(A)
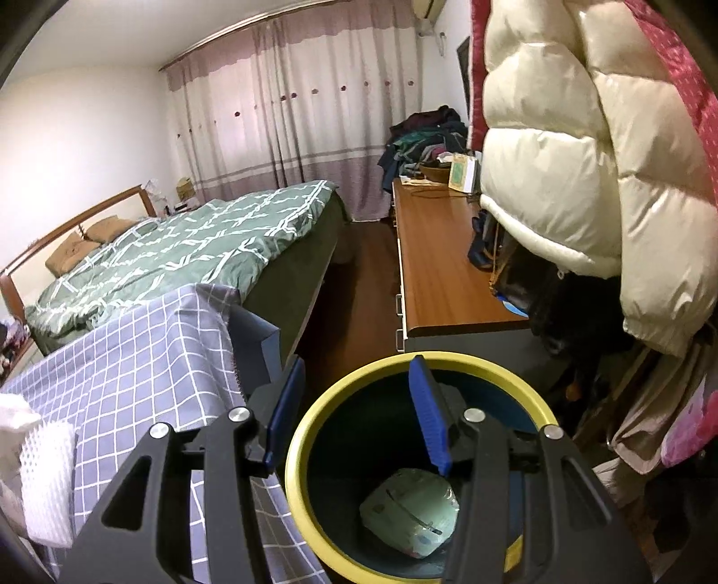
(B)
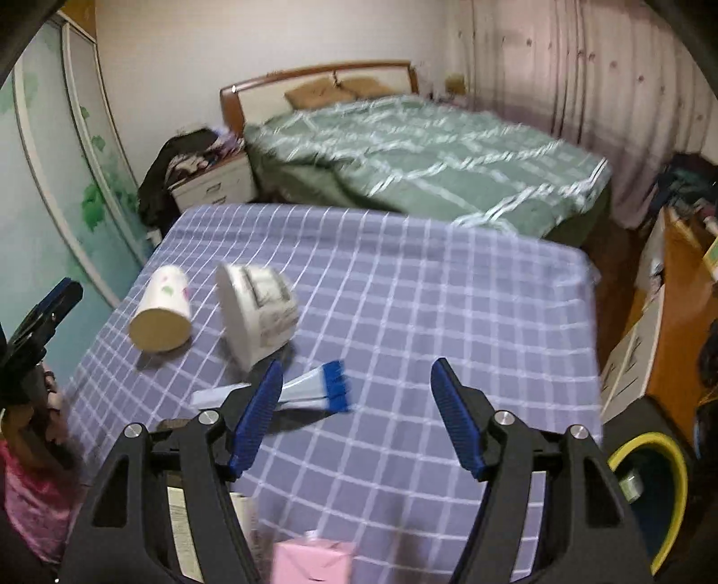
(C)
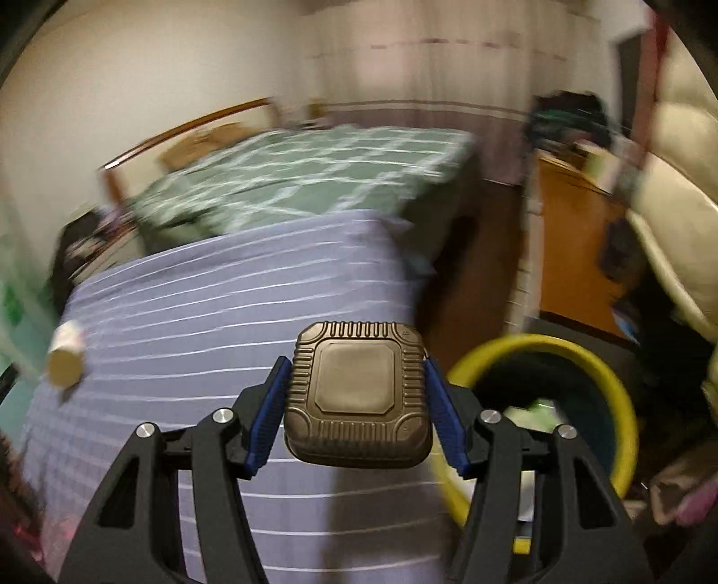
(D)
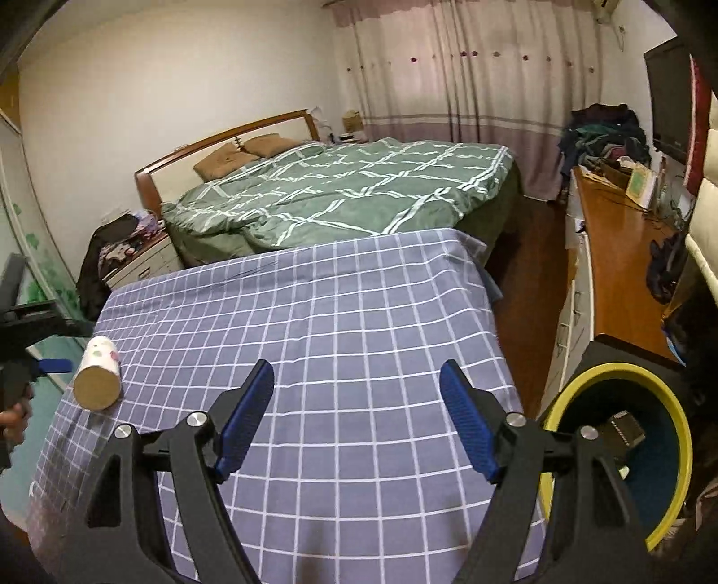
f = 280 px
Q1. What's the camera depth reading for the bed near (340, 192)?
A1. The camera is 1134 mm from the bed near (340, 192).

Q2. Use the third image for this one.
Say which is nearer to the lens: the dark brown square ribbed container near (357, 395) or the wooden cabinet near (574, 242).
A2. The dark brown square ribbed container, by the look of it.

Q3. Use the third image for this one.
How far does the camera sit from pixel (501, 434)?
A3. About 63 mm from the camera.

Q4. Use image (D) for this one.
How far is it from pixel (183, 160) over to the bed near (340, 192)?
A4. Close to 1661 mm.

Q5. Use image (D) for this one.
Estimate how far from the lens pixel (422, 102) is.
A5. Its depth is about 2342 mm.

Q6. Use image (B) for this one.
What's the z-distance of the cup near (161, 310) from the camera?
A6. Approximately 227 mm.

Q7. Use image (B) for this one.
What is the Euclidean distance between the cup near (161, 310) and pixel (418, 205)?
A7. approx 676 mm

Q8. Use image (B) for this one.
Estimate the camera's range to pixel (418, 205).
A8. About 730 mm.

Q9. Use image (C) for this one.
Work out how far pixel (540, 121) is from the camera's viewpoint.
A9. The depth is 1330 mm.

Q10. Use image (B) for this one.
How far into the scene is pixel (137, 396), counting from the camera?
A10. Maybe 222 mm.

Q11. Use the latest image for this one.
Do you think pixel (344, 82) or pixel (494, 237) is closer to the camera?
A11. Pixel (494, 237) sits closer.

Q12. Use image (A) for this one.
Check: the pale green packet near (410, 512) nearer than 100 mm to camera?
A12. No

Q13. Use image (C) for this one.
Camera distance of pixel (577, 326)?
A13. Roughly 416 mm.

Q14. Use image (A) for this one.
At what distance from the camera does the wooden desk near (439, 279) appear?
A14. 646 mm.

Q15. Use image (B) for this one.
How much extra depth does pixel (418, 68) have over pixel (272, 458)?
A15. It's 2011 mm deeper.

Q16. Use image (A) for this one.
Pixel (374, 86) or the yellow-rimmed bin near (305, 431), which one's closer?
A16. Closer: the yellow-rimmed bin near (305, 431)

